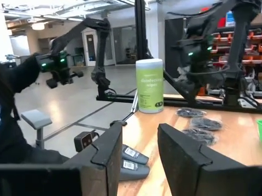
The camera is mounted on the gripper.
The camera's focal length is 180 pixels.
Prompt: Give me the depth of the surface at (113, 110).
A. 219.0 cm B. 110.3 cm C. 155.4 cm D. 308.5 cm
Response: D. 308.5 cm

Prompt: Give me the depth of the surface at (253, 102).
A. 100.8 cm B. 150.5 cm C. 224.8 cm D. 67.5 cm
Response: D. 67.5 cm

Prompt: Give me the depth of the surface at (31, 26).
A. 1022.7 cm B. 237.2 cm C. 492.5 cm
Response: C. 492.5 cm

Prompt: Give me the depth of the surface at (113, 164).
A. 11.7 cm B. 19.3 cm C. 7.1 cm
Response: C. 7.1 cm

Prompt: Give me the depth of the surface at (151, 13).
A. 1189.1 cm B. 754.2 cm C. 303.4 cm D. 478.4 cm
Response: D. 478.4 cm

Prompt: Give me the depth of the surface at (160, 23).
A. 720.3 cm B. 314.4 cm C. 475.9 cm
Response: C. 475.9 cm

